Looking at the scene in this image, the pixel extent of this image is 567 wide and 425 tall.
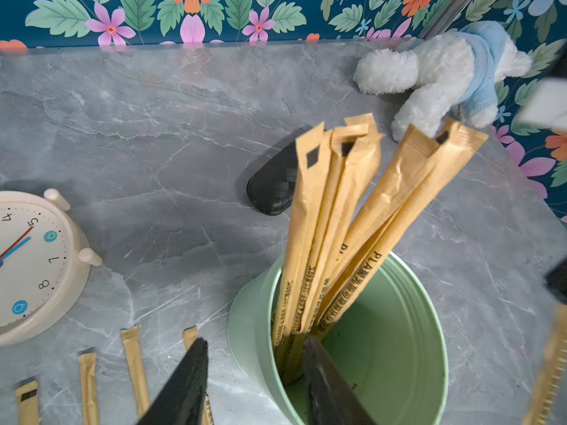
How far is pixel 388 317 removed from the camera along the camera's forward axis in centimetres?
17.0

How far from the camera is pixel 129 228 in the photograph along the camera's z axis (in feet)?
0.817

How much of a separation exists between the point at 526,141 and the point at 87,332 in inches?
32.34

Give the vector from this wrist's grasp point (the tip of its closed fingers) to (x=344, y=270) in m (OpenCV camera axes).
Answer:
(0.039, -0.024, 0.027)

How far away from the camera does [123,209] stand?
0.835 ft

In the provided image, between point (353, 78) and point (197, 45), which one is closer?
point (197, 45)

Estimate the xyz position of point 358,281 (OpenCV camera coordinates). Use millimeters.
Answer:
(37, 32, 123)

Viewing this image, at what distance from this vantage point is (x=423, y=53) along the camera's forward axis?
0.437 metres

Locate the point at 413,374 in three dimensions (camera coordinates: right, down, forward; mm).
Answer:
(74, 88, 145)

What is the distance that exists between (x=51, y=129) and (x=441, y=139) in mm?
384

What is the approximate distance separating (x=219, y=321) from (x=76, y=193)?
207 millimetres

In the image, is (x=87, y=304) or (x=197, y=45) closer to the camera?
(x=87, y=304)

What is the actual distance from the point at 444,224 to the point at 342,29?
0.422m

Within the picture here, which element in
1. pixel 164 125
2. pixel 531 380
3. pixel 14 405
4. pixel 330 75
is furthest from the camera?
pixel 330 75

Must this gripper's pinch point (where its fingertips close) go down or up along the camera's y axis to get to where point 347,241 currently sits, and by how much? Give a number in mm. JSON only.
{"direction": "up", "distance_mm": 38}

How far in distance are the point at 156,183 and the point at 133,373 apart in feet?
0.615

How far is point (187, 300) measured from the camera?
0.243 meters

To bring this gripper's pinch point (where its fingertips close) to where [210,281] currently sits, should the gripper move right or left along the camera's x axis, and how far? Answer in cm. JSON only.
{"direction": "left", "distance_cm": 7.3}

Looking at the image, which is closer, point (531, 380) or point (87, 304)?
point (87, 304)

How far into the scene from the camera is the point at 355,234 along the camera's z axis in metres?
0.112

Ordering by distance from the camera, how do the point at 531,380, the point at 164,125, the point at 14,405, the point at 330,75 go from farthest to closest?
the point at 330,75, the point at 531,380, the point at 164,125, the point at 14,405

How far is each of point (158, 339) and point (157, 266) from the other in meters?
0.067

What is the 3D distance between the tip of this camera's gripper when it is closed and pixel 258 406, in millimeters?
185

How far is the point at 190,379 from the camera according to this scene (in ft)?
0.224

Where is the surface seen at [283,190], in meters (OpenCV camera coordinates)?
(-0.002, -0.026, 0.294)

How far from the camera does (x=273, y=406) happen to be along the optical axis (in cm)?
23.3

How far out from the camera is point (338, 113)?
0.429 m
